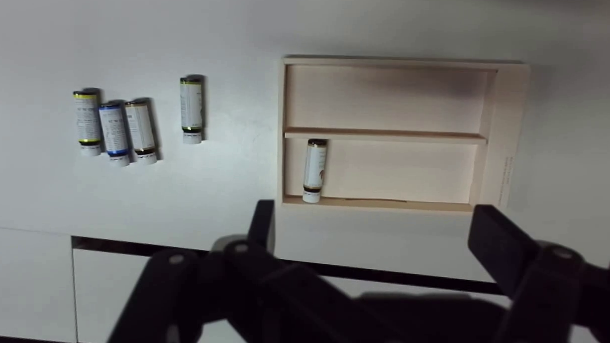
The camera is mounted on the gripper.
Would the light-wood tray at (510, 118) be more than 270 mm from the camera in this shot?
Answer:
Yes.
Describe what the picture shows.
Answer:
A black gripper is above a white surface holding a two-compartment wooden tray with one small bottle in it and four more bottles to its left.
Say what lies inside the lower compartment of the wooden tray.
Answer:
A small white-labelled bottle with a white cap is in the lower compartment.
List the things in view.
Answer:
small labelled bottles, a wooden tray, black gripper fingers
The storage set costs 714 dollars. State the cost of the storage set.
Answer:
714 dollars
